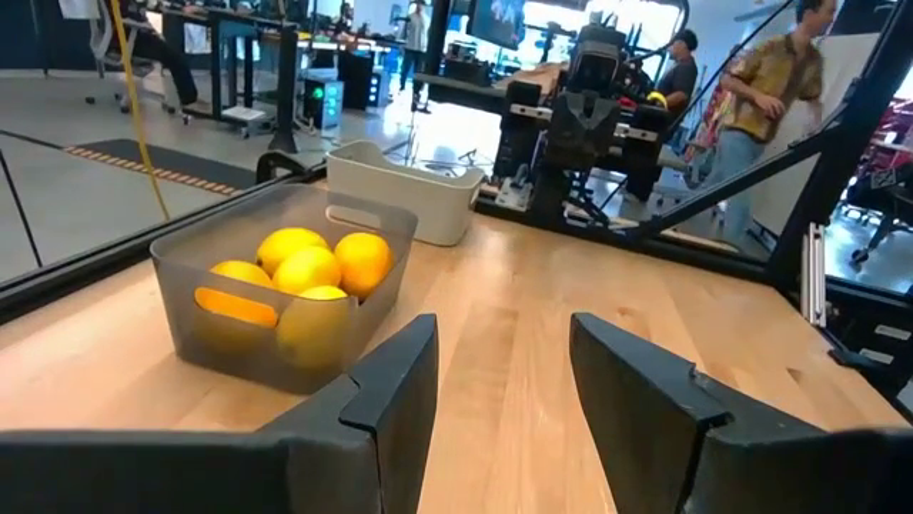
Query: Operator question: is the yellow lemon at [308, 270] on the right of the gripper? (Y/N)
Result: N
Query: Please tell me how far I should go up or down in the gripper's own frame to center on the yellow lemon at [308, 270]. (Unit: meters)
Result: down: 0.075 meters
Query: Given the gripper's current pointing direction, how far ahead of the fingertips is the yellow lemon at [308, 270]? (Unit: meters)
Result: 0.242 meters
